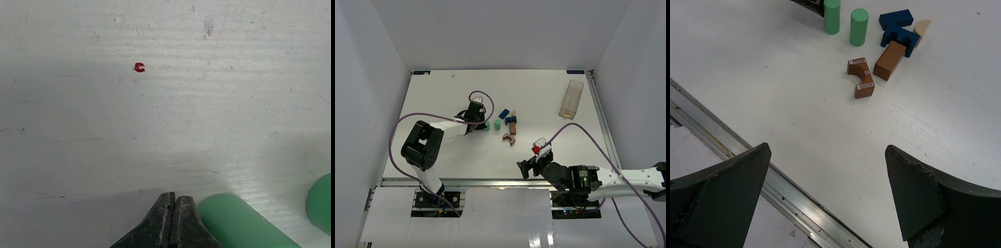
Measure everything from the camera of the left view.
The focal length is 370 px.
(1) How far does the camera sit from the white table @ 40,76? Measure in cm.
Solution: 14.4
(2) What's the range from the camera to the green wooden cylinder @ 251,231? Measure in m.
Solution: 0.119
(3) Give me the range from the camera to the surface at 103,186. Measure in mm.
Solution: 150
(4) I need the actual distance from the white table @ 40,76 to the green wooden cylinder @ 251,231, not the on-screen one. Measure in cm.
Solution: 9.7
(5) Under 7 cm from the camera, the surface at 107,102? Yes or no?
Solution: No.
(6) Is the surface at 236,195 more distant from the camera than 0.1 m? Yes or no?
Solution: Yes.
